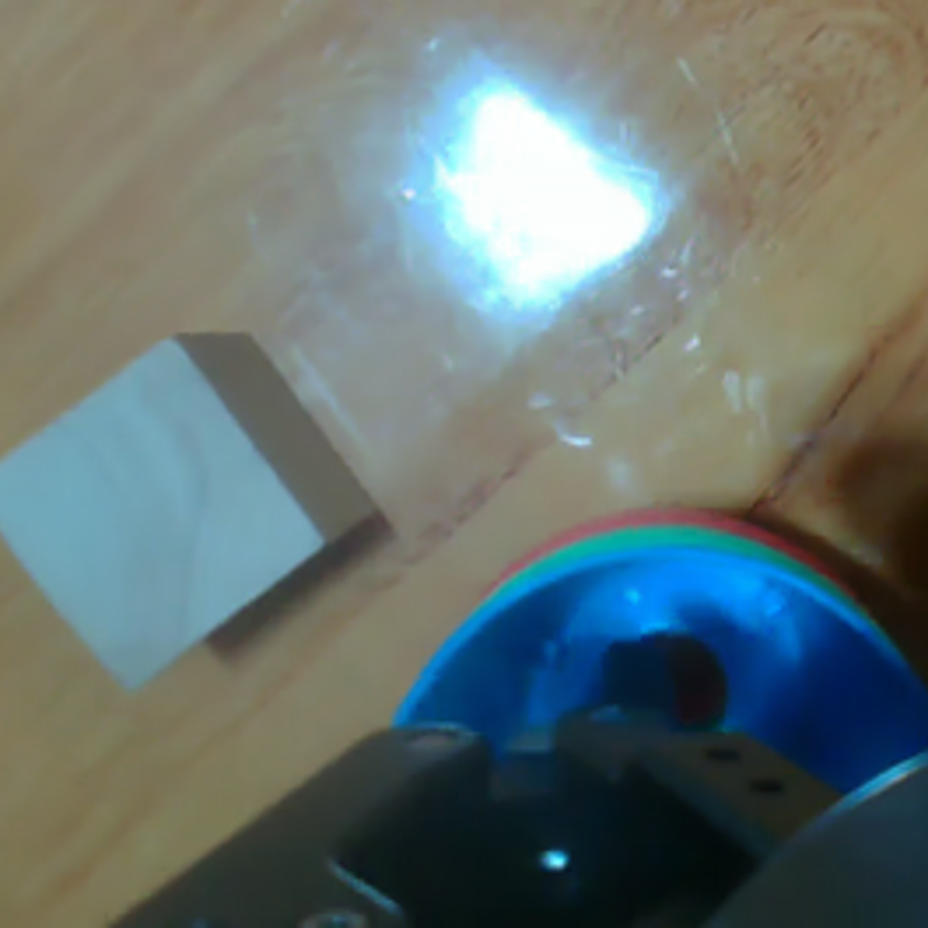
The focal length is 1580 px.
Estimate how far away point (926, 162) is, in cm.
33.5
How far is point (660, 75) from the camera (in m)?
0.34
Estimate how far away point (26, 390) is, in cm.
34.6
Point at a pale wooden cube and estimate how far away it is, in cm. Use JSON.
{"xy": [173, 495], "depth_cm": 29.0}
